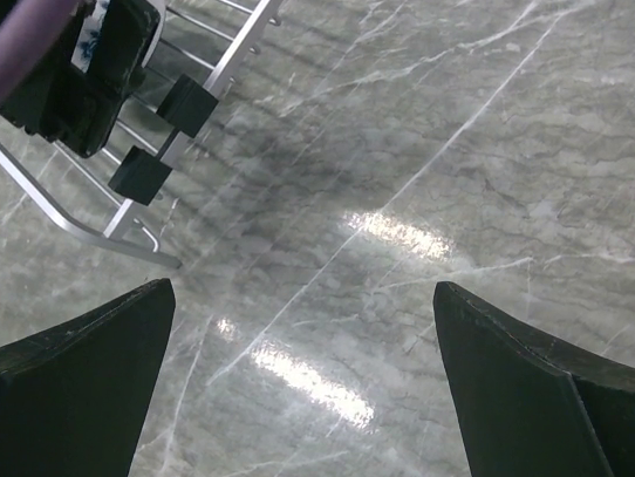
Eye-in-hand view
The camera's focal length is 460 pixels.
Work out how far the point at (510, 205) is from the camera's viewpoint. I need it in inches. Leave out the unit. 10.5
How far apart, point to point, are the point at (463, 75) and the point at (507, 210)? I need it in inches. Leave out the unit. 3.7
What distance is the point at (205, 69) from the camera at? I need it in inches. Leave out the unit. 15.2
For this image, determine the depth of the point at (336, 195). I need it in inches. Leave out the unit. 12.3
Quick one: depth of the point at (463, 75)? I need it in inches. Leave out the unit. 11.6
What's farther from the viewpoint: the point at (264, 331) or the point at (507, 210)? point at (264, 331)
